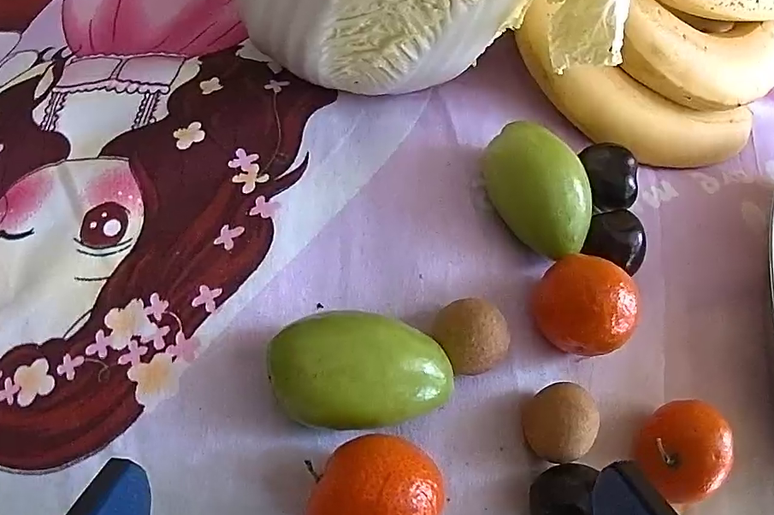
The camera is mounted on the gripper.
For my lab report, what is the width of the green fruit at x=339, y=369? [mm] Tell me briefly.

Best guess: 34 mm.

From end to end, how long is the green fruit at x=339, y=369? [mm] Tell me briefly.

Best guess, 54 mm.

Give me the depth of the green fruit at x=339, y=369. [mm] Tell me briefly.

Roughly 146 mm.

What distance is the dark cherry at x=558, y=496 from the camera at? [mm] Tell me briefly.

Approximately 152 mm.

